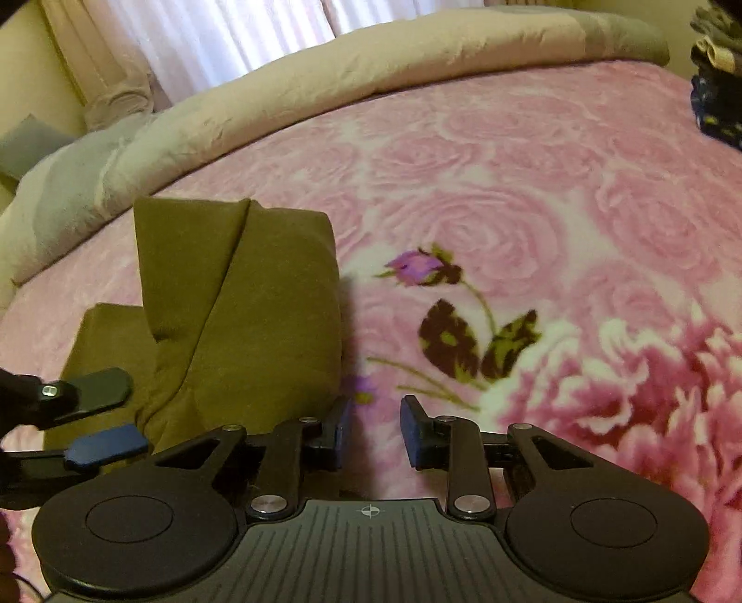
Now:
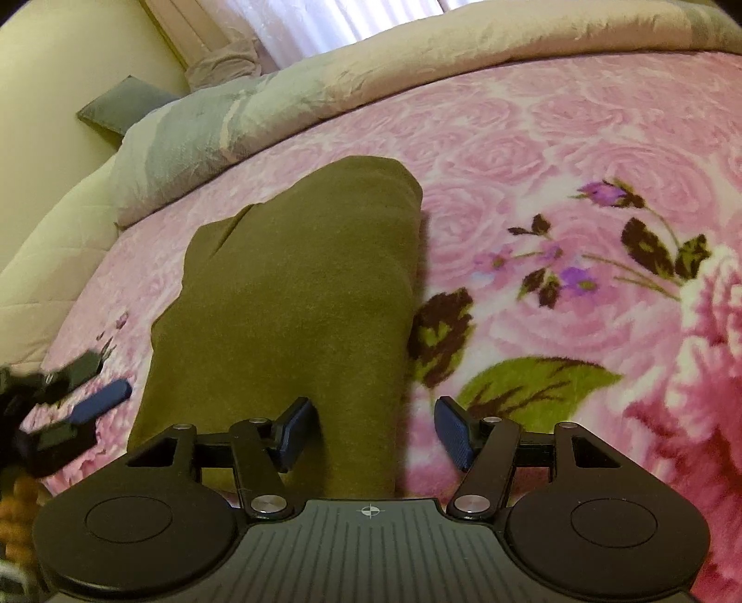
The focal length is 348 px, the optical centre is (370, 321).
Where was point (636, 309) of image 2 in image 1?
hidden
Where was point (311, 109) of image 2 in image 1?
[175, 163]
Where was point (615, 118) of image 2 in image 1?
[462, 156]
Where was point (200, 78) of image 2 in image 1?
[96, 115]
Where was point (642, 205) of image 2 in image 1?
[458, 279]
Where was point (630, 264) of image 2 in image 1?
[421, 366]
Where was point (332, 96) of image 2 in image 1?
[194, 148]
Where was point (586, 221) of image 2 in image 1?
[382, 310]
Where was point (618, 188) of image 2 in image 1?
[434, 257]
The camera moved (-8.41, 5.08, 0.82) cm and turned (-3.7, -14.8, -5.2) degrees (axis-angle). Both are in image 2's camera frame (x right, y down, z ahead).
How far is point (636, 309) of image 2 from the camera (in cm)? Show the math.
Same point in image 1: hidden, so can't triangulate
Depth by eye ≈ 14.6 cm
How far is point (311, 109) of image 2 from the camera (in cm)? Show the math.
Same point in image 1: (175, 163)
Lens distortion: too large to triangulate
Depth by eye ≈ 60.8 cm
